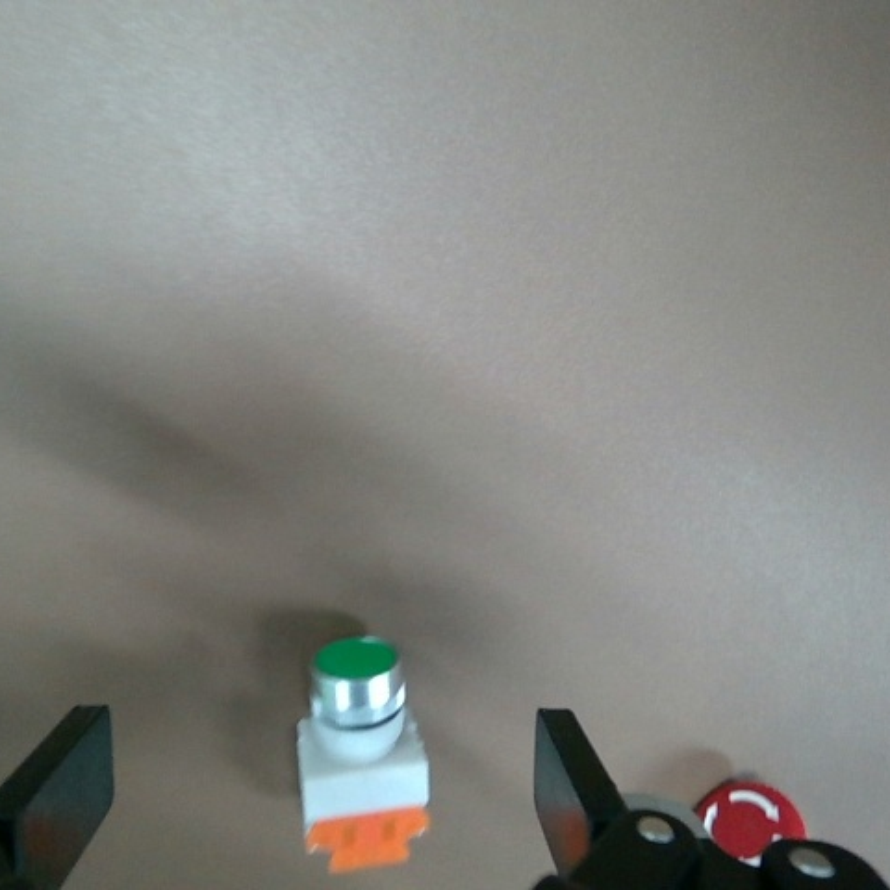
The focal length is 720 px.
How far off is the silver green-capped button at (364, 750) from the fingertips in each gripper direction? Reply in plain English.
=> In gripper coordinates, the offset from the fingertips to the silver green-capped button at (364, 750) is 0.8 cm right, 2.7 cm down and 4.1 cm forward.
